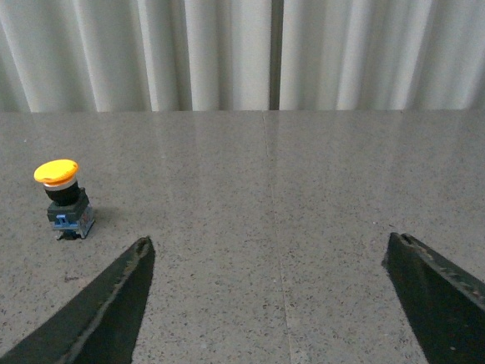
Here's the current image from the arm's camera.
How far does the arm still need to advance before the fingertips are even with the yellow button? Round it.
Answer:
19 cm
